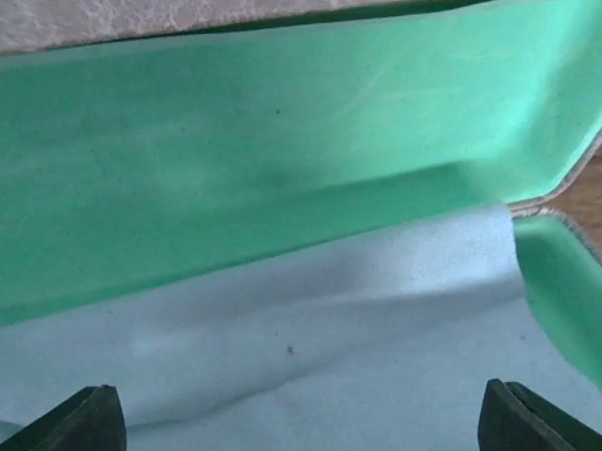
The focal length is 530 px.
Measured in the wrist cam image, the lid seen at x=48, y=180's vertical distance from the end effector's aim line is 3.2 centimetres up.
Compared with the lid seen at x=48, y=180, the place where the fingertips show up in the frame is lower.
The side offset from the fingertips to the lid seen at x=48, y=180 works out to 5.4 centimetres to the left.
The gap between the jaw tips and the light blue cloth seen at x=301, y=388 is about 2.2 centimetres.
